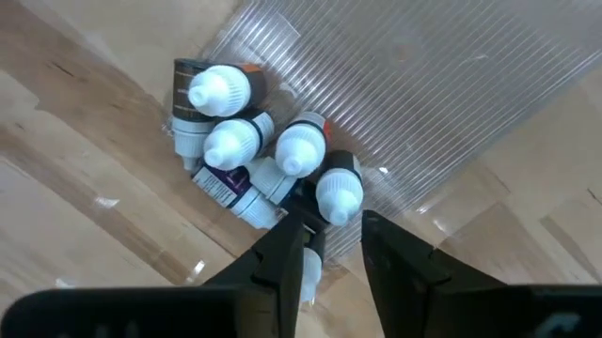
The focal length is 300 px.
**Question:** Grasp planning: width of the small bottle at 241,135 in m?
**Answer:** 0.016m

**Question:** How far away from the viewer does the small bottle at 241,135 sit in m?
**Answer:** 0.110m

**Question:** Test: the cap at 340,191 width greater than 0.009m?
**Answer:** yep

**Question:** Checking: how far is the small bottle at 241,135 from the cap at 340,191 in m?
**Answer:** 0.041m

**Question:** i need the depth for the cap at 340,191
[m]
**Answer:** 0.108m

